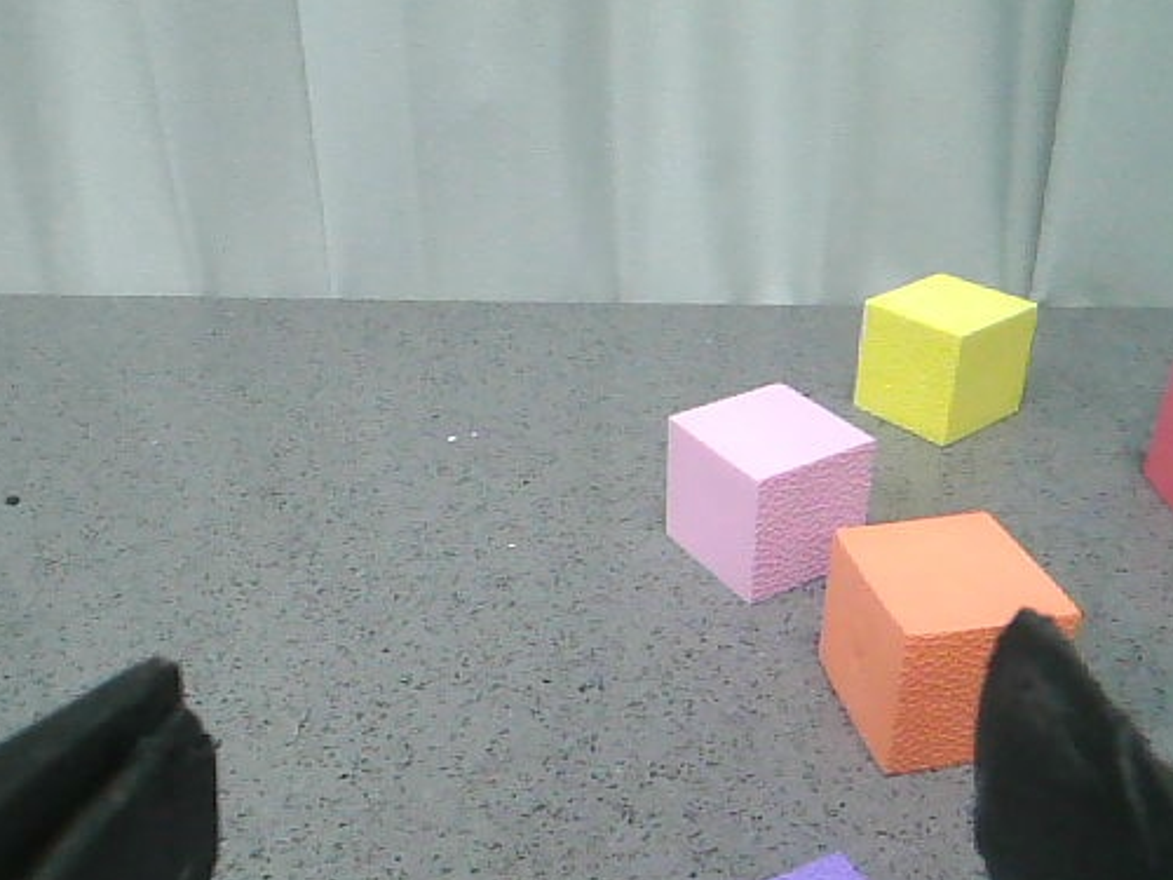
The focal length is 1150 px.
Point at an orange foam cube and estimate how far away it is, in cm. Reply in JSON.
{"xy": [923, 590], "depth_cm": 37.2}
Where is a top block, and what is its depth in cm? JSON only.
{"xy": [944, 343], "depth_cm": 55.1}
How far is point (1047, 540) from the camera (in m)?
0.51
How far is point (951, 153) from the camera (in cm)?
68.5
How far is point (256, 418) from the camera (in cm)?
60.3
